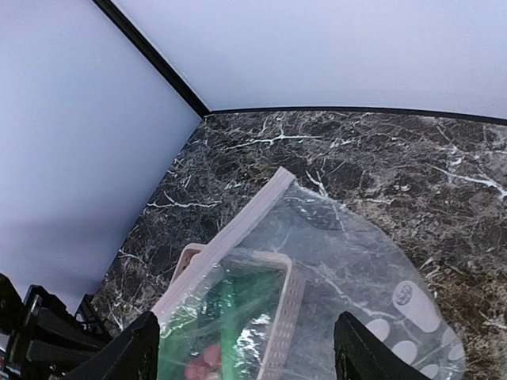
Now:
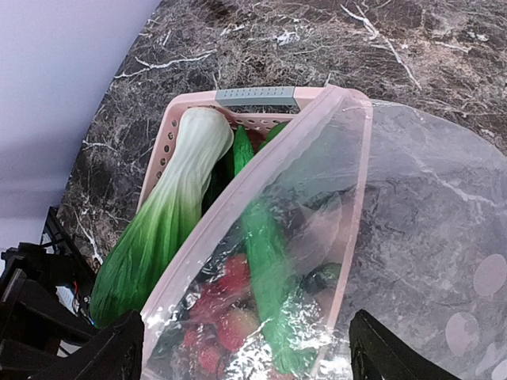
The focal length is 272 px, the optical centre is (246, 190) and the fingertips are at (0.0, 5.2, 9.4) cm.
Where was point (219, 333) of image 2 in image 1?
out of view
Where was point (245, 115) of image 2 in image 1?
[231, 260]
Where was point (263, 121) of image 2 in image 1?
[242, 264]
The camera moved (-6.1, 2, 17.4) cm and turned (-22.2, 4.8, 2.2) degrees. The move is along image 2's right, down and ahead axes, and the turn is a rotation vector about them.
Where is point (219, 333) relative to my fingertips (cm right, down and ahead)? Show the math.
Match in image 1: out of view, so can't triangulate
Depth: about 19.0 cm
Right of the camera: about -2.0 cm
Down from the camera: about 11.1 cm
Offset = (right, down, depth) - fingertips = (-2.0, 11.1, 19.0) - (0.0, 5.2, 9.4) = (-2.0, 5.9, 9.6) cm
Between the fingers? no
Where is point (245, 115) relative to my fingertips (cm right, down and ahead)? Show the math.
Match in image 1: (231, 260)
Lens distortion: too large to triangulate
Depth: about 26.7 cm
Right of the camera: about -0.1 cm
Down from the camera: about -7.6 cm
Offset = (right, down, depth) - fingertips = (-0.1, -7.6, 26.7) - (0.0, 5.2, 9.4) = (-0.1, -12.8, 17.3) cm
Between the fingers? no
